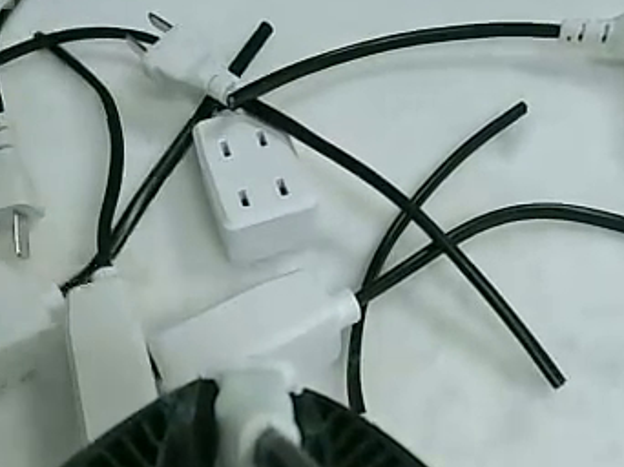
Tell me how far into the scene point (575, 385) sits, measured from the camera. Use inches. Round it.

9 inches

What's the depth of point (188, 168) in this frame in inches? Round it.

11 inches

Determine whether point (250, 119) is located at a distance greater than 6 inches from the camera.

yes

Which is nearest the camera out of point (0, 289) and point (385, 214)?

point (0, 289)

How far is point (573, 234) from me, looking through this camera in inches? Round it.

10 inches

